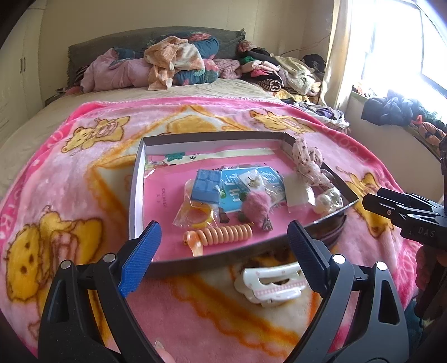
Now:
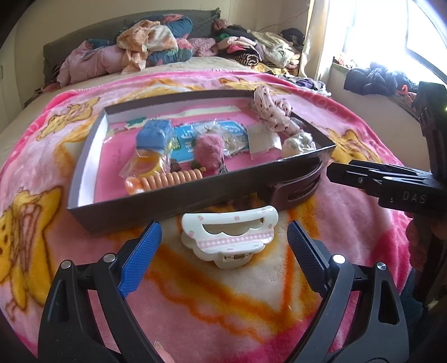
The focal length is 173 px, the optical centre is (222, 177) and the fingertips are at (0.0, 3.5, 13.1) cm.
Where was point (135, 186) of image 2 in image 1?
[195, 239]
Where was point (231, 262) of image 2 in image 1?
[274, 303]
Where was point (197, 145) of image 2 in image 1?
[247, 201]
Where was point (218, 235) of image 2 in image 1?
[268, 285]
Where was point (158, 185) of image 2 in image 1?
[215, 240]
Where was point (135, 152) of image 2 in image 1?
[187, 201]
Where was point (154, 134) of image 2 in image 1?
[210, 189]
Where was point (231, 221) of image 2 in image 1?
[279, 274]
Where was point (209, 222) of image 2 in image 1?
[263, 276]
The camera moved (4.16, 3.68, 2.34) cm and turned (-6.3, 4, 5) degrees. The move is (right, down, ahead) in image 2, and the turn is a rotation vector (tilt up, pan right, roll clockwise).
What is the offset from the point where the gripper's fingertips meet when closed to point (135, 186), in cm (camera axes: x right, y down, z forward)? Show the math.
Same point in image 1: (195, 239)
Lens distortion: too large to triangulate
Depth ≈ 13.4 cm
Right of the camera ≈ -7.4 cm
Down from the camera ≈ 0.7 cm
Offset = (right, down, depth) - fingertips = (-7.4, 0.7, 13.4) - (0.0, 3.5, 13.1) = (-7.4, -2.8, 0.3) cm
If I closed now, would that point be between the fingertips? no
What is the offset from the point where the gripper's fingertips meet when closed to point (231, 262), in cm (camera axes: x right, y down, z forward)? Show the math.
Same point in image 1: (274, 303)
Lens distortion: too large to triangulate
Depth ≈ 11.3 cm
Right of the camera ≈ 0.6 cm
Down from the camera ≈ 6.1 cm
Offset = (right, down, depth) - fingertips = (0.6, 6.1, 11.3) - (0.0, 3.5, 13.1) = (0.6, 2.6, -1.8) cm
If I closed now, would that point be between the fingertips? no
